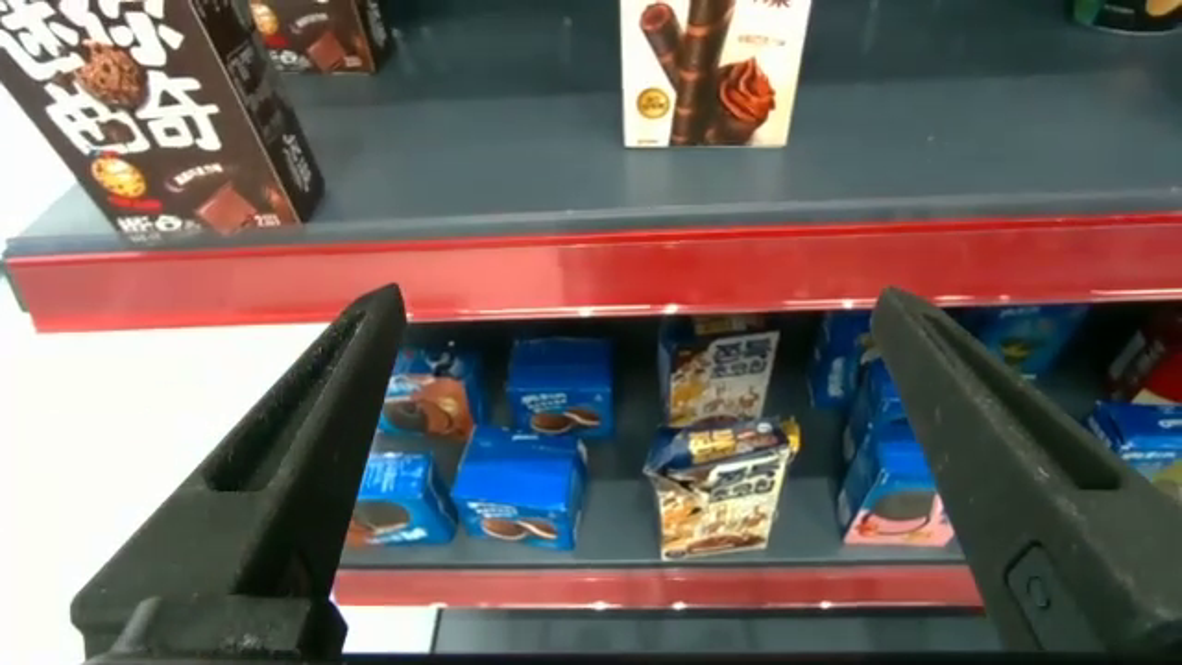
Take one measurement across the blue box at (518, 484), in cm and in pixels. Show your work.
Physical size ≈ 10.6 cm
Edge pixels: (511, 541), (526, 435)
Size in pixels = sqrt((526 - 511)^2 + (541 - 435)^2) = 107 px
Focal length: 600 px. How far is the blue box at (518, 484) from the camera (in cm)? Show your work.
Distance = focal length * physical size / size in pixels = 600 * 10.6 / 107 = 59.4 cm
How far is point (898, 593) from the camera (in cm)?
57.4
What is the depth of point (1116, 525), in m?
0.072
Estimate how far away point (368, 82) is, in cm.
40.6
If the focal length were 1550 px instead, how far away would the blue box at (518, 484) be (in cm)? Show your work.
Distance = focal length * physical size / size in pixels = 1550 * 10.6 / 107 = 153.6 cm
